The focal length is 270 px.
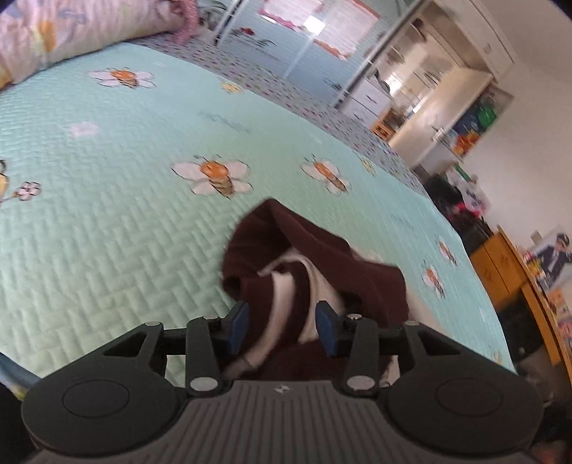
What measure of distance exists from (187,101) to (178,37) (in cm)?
80.3

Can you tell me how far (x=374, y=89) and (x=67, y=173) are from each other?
2.543 metres

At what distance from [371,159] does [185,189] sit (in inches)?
37.24

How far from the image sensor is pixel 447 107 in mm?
2235

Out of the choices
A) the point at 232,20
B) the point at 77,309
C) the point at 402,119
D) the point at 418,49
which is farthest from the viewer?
the point at 402,119

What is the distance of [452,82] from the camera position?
223.5 centimetres

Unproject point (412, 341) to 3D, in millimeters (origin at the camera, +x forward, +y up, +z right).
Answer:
(78, -33, 44)

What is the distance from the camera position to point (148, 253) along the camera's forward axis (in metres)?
0.251

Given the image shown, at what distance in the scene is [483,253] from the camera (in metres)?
1.351

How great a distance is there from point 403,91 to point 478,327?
2903mm

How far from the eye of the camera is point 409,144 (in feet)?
8.888

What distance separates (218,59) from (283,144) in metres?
0.753

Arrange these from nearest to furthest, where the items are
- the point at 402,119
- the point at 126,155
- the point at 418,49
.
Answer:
the point at 126,155 < the point at 418,49 < the point at 402,119

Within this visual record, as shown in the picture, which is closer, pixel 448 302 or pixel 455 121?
pixel 448 302

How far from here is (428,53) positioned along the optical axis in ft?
6.875

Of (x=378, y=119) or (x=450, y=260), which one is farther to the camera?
(x=378, y=119)

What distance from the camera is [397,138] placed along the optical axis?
3010 millimetres

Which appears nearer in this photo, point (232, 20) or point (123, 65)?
point (123, 65)

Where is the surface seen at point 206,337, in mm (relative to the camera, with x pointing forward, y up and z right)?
(86, -33, -26)

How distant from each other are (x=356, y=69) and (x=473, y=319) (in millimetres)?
2277

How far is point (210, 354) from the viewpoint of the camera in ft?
0.246

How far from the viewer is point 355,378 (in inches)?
2.48

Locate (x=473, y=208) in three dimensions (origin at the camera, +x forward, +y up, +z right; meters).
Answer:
(1.797, 0.291, 1.601)
